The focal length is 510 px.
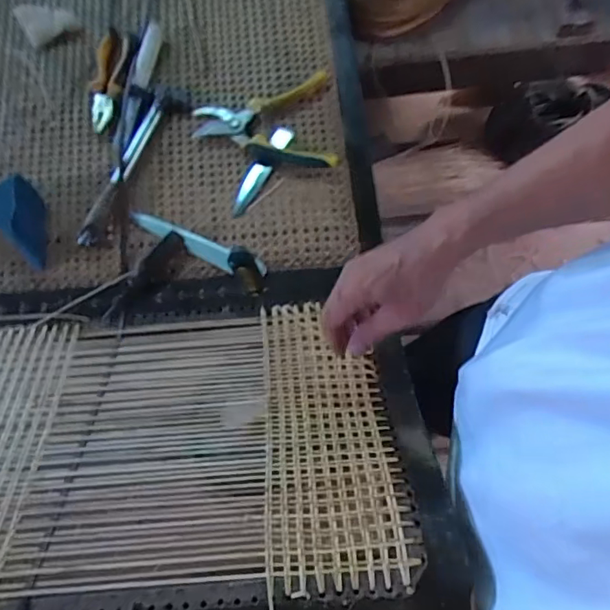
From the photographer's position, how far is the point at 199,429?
0.489 metres

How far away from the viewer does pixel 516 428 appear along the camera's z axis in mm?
318

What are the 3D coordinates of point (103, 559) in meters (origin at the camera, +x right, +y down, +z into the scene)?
(-0.159, 0.201, 0.399)

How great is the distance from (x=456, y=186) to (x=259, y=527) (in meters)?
1.158

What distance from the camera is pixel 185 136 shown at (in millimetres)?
655

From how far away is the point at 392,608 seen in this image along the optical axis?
1.218 ft

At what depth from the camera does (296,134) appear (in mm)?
647

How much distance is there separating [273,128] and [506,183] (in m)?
0.344

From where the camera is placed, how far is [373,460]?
0.453 meters

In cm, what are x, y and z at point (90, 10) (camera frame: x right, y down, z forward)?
(-30.5, -41.9, 71.9)

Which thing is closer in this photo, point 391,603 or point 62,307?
point 391,603

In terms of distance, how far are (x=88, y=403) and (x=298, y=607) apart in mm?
284

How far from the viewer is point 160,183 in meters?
0.638

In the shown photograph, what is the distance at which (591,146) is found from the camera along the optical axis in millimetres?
359

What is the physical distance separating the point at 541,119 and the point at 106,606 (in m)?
1.432

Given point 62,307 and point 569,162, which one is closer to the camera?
point 569,162

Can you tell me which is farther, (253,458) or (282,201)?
(282,201)

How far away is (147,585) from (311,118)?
1.784 ft

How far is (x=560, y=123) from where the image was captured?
1.324 meters

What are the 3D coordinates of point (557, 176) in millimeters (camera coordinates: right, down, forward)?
(185, -94, 370)

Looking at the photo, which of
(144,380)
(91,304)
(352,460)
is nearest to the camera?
(352,460)

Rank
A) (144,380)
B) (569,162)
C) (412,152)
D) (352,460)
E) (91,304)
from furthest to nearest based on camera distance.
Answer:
(412,152) > (91,304) > (144,380) > (352,460) > (569,162)

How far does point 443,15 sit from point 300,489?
0.744 metres
